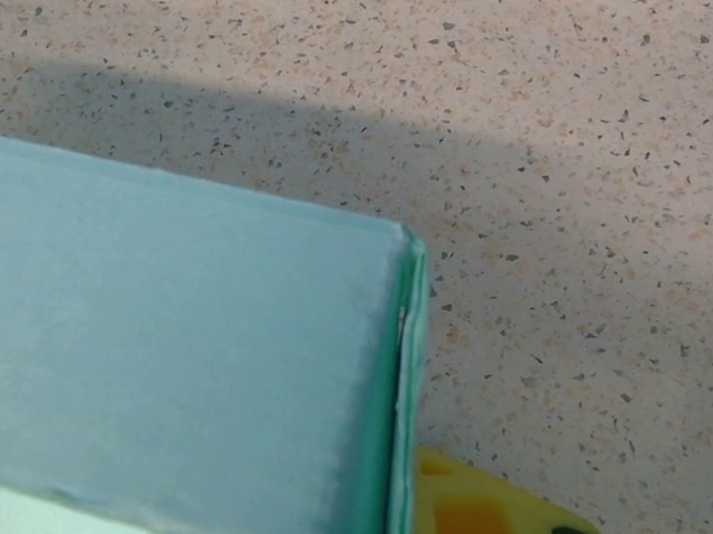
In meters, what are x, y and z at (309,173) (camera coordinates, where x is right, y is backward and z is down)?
(-0.016, -0.179, -0.032)

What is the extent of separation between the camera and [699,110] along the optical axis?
173 millimetres

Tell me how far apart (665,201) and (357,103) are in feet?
0.359

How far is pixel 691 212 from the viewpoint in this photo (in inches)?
6.33

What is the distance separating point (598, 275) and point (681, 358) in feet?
0.109

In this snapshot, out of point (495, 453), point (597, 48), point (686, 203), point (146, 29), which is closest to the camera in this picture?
point (495, 453)

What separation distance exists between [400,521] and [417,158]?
0.134 meters

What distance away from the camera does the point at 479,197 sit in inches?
6.68

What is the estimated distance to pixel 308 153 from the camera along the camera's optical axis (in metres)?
0.182

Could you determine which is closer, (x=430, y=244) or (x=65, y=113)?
(x=430, y=244)

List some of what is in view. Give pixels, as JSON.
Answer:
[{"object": "paper box", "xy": [171, 344]}]

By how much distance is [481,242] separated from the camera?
0.164 m

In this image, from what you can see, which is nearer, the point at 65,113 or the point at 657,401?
the point at 657,401

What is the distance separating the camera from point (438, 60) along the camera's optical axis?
0.190 meters

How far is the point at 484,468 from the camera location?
0.462ft

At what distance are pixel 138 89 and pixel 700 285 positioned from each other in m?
0.208

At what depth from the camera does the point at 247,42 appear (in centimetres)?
20.2

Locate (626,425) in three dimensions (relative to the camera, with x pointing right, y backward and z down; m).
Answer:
(0.077, -0.141, 0.045)
